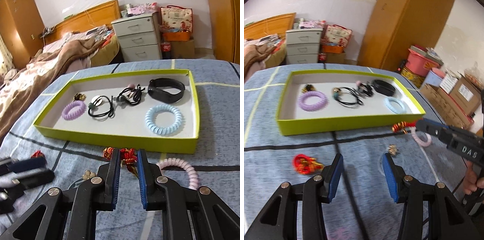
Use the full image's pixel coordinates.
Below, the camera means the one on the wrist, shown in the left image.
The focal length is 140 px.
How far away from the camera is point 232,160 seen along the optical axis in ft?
0.387

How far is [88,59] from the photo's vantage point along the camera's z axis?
0.948 m

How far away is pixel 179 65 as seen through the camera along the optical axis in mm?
287

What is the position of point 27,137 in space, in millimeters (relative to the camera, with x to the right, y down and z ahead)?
(-212, 41, 268)

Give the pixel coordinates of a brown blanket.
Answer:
[37, 72]

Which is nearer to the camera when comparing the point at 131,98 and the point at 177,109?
the point at 177,109

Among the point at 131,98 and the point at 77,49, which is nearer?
the point at 131,98

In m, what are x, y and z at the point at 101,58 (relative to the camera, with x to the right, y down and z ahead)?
(-0.161, -0.515, 1.082)

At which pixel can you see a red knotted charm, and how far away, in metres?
(128, 158), 0.129 metres

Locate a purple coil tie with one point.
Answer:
[73, 110]

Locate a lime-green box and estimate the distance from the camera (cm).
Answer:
[119,136], 15.9 cm

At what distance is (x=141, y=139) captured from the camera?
0.150 metres

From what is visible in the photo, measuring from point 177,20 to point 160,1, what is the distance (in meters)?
0.333

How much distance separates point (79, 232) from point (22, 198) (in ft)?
0.675

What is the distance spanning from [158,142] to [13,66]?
3031mm

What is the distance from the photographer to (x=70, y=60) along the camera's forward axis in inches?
30.64

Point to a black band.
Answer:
[166, 90]

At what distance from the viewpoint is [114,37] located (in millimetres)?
1224

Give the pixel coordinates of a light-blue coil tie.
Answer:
[164,120]

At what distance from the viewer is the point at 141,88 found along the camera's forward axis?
26.5cm

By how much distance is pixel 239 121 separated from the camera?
0.147 meters

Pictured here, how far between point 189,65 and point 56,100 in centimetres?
31.7

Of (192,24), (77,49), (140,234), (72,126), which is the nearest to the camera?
(140,234)
